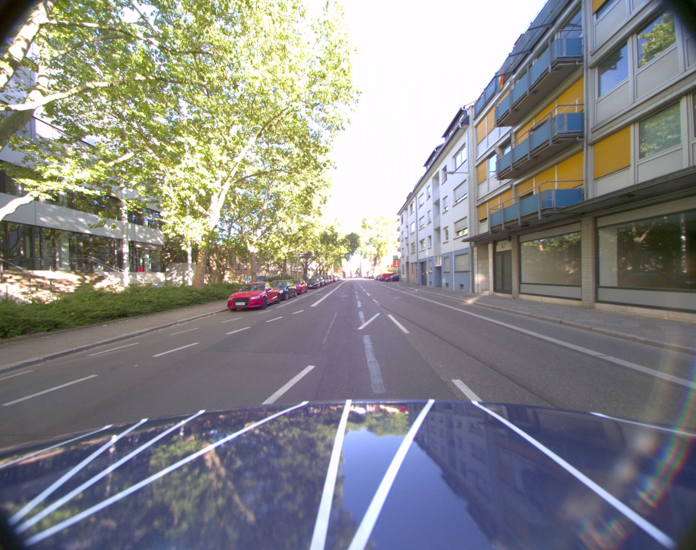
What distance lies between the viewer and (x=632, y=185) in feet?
24.9

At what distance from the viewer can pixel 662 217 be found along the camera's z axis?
22.6ft

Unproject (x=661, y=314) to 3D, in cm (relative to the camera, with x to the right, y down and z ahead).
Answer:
(891, 105, 698)

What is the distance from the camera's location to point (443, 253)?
2326 cm

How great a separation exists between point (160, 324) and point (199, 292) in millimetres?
5199

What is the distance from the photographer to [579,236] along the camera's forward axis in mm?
9835

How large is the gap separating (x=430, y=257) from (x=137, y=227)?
30.6 metres

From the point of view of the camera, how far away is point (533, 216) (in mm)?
9846

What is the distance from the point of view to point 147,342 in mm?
7115

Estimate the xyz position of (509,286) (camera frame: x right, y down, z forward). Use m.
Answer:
(9.01, 0.50, 13.74)

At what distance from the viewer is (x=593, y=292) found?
29.0 ft

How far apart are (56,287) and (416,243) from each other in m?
32.5

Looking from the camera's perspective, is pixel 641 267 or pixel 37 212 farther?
pixel 37 212

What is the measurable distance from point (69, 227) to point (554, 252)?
107 ft

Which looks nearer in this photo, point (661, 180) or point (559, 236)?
point (661, 180)

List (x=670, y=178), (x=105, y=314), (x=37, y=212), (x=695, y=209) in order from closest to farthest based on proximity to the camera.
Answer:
(x=695, y=209) → (x=670, y=178) → (x=105, y=314) → (x=37, y=212)

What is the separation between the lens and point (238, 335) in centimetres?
748

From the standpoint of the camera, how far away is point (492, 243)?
1505 cm

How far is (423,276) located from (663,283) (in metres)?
19.9

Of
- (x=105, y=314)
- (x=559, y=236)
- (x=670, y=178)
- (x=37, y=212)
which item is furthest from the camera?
(x=37, y=212)

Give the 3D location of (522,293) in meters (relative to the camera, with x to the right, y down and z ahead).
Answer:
(8.94, 0.80, 12.65)

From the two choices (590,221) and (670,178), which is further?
(590,221)

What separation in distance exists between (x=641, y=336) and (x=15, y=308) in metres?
16.8
